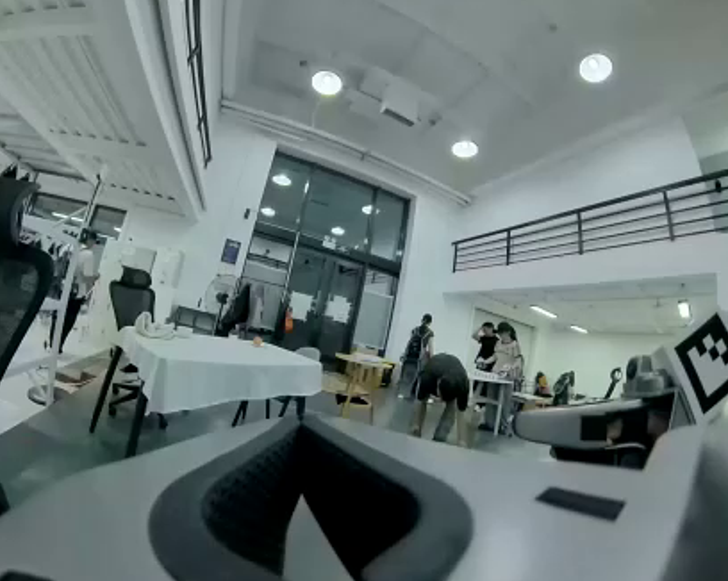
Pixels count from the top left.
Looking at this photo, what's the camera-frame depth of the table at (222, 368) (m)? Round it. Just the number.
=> 1.0
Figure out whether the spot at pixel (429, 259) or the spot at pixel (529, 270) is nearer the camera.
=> spot at pixel (529, 270)
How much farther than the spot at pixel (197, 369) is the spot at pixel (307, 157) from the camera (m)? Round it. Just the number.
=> 4.4
